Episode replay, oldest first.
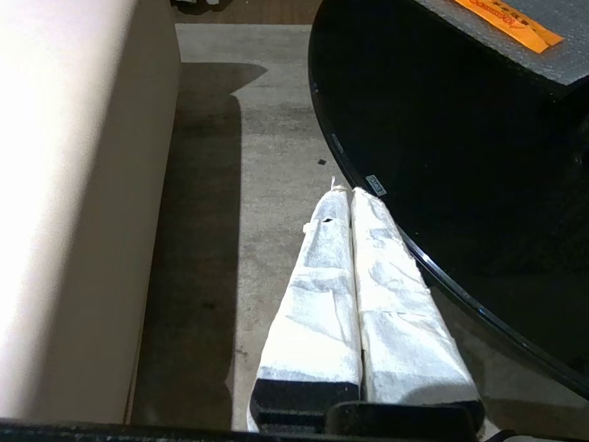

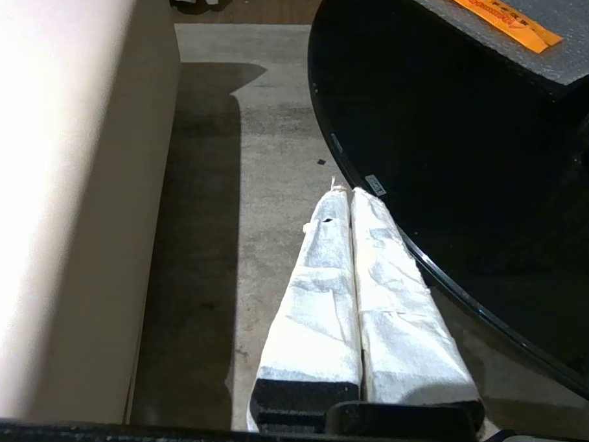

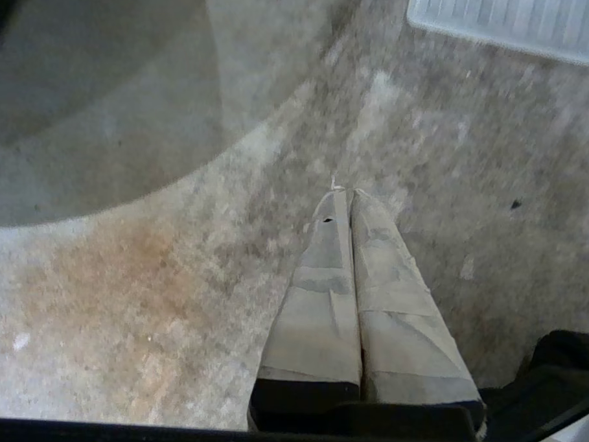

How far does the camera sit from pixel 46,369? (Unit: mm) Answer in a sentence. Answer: The camera's distance to pixel 46,369 comes out to 581 millimetres.
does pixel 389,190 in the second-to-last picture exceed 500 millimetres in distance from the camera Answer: no
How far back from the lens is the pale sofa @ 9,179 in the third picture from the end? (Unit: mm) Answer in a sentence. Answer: From where the picture was taken, the pale sofa @ 9,179 in the third picture from the end is about 392 millimetres away.
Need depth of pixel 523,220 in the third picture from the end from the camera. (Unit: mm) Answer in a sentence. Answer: Judging by eye, pixel 523,220 in the third picture from the end is 382 millimetres from the camera.
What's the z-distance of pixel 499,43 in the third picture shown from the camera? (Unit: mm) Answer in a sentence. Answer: Judging by eye, pixel 499,43 in the third picture shown is 532 millimetres from the camera.
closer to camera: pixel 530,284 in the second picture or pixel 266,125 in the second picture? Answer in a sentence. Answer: Of pixel 530,284 in the second picture and pixel 266,125 in the second picture, nearest the camera position is pixel 530,284 in the second picture.
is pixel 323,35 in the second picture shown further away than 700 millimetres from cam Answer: no
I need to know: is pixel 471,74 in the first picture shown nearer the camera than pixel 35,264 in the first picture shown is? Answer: no
